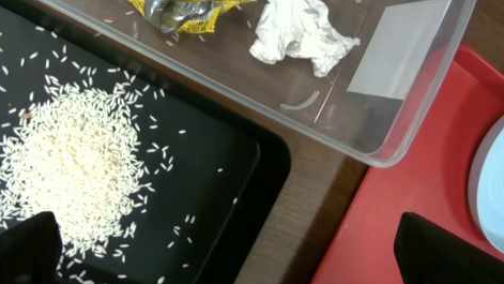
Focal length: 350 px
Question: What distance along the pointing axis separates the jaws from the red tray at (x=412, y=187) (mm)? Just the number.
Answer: 209

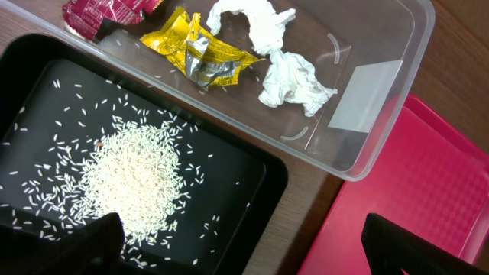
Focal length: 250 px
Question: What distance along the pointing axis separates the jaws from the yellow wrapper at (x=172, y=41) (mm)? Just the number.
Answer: 193

